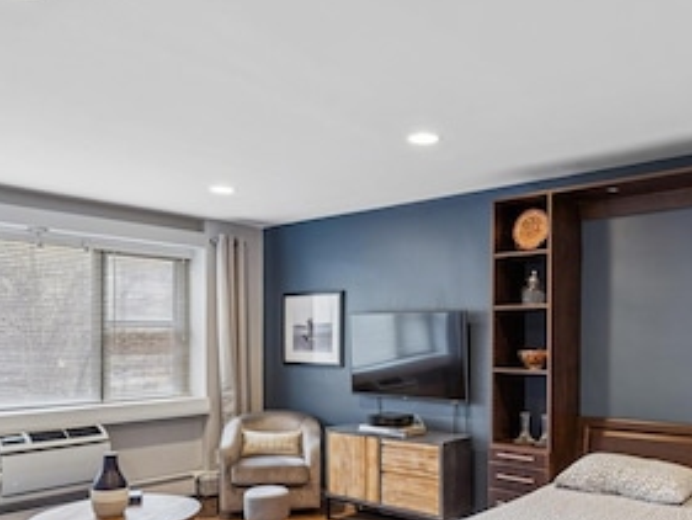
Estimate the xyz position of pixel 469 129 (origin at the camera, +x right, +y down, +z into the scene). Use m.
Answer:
(0.67, -0.67, 3.53)

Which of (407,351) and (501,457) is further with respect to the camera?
(407,351)

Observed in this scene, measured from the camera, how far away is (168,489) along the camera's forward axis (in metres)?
5.79

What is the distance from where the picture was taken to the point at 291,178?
4.66 metres

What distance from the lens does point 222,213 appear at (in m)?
5.95

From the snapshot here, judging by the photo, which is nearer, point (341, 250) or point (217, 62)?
point (217, 62)

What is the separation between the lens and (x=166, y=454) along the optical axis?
584 cm

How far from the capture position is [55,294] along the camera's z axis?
5.52m

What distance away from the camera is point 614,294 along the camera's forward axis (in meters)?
4.11

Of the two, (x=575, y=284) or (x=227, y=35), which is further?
(x=575, y=284)

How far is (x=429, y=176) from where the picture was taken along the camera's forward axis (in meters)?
4.55

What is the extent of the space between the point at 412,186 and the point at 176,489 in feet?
11.1

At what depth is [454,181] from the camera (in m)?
4.69

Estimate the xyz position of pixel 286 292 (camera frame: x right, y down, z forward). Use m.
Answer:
(-0.53, 0.34, 6.46)

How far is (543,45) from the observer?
98.7 inches

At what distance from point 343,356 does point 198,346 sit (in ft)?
4.53

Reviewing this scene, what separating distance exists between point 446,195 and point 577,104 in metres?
2.06

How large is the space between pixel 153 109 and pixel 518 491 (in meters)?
3.04

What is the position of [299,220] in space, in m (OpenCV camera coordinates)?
(-0.39, -0.33, 6.30)

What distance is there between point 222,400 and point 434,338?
216cm

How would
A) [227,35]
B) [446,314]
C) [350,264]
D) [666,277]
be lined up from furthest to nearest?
[350,264]
[446,314]
[666,277]
[227,35]

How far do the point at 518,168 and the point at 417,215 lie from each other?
3.99 feet

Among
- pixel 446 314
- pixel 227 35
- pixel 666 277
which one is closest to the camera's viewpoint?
pixel 227 35
